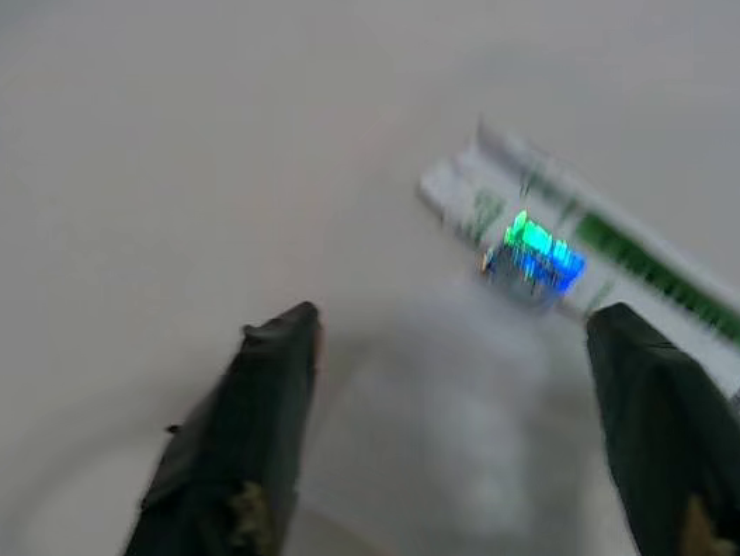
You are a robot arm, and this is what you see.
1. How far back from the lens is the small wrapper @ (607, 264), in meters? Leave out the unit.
0.155
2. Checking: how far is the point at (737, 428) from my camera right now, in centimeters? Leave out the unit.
6.8
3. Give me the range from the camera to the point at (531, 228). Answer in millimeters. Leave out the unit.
160
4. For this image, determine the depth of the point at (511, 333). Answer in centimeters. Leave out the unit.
14.7
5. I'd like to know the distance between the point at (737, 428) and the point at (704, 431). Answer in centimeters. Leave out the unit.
0.4
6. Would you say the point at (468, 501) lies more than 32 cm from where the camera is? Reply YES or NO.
NO
